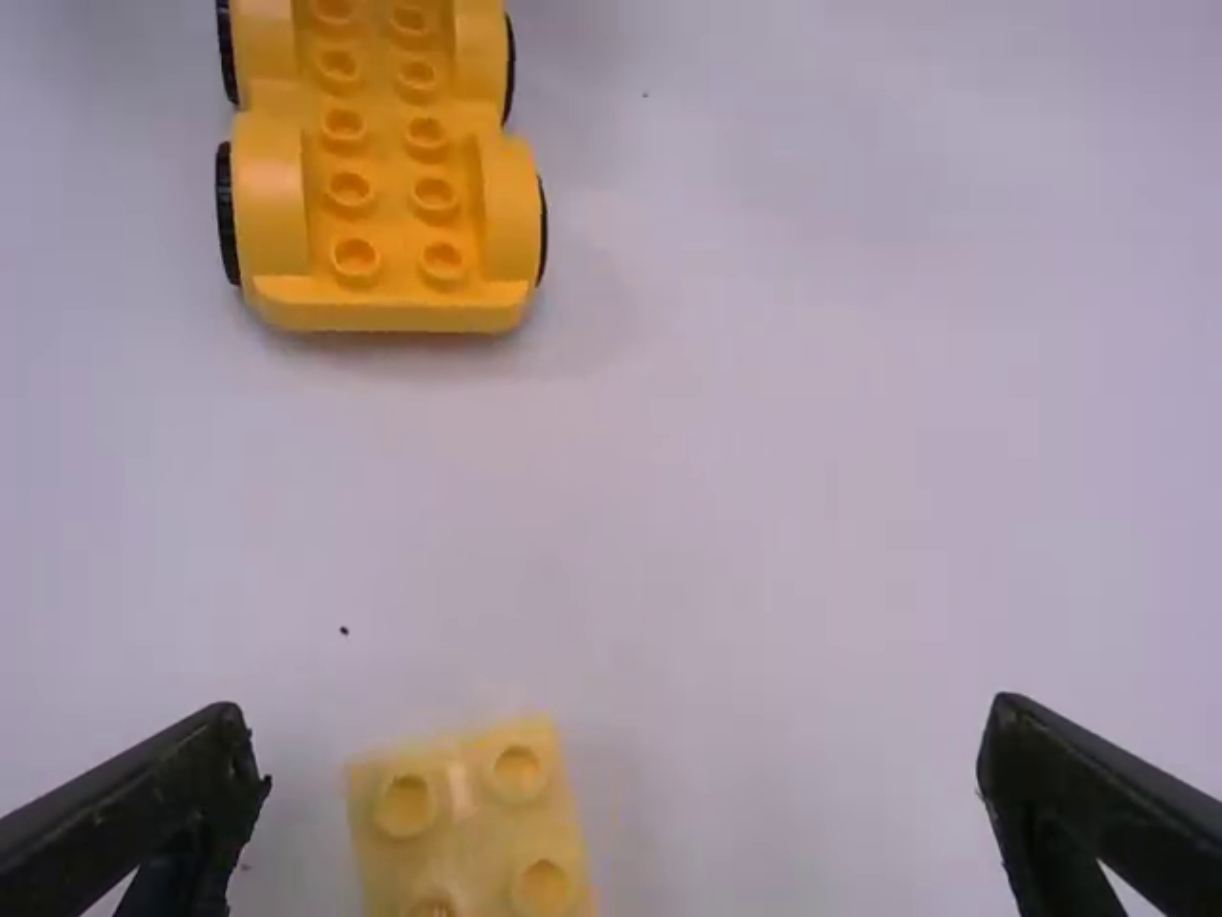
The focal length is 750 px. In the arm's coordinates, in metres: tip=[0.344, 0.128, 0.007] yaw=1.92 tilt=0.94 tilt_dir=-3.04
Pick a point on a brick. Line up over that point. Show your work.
Brick: at (474, 824)
Where the gripper would land: (564, 758)
Gap right in the picture ≈ -0.013 m
Gap up in the picture ≈ -0.010 m
Picture right, in the arm's axes = (cos(yaw), sin(yaw)) = (cos(1.92), sin(1.92)) = (-0.342, 0.940)
Picture up, in the arm's axes = (-sin(yaw), cos(yaw)) = (-0.940, -0.342)
Move = gap right × picture right + gap up × picture up = -0.013 × (-0.342, 0.940) + (-0.010) × (-0.940, -0.342) = (0.014, -0.009) m
New position = tip + move = (0.344, 0.128) + (0.014, -0.009) = (0.358, 0.119) m
Length of the move = √(0.014² + (-0.009)²) = 0.017 m
Already lined up (within 0.02 m)? 0.017 < 0.02, so yes
